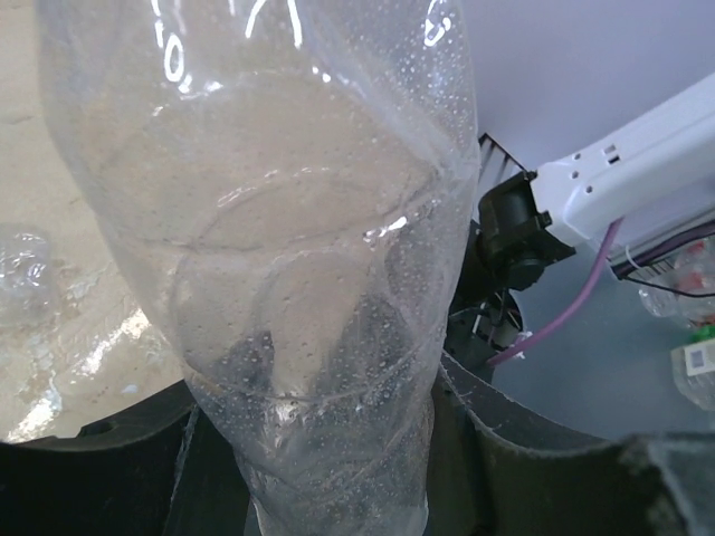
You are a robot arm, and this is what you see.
(1) How far away does the surface at (88, 76) sit from the point where this was shot?
Solution: 12.8 inches.
(2) What's the camera's distance to the surface at (570, 235)?
Solution: 14.1 inches.
(3) Relative to the surface at (686, 96), how far back does the surface at (679, 227) sit?
Solution: 12.5 inches.
(4) Need to know the nearer one: the surface at (494, 361) or the surface at (659, 116).
Solution: The surface at (659, 116).
(5) I'd like the distance from the camera to the surface at (657, 233).
Solution: 24.9 inches.
(6) In three-dimensional space, how far apart are the surface at (570, 235) and the surface at (88, 76)?
Solution: 15.6 inches.
(7) need distance the surface at (686, 96) to the surface at (657, 233)
Solution: 16.0 inches.
(8) In three-dimensional space, how far apart are the surface at (679, 227) and the surface at (659, 116)?
Solution: 15.5 inches.
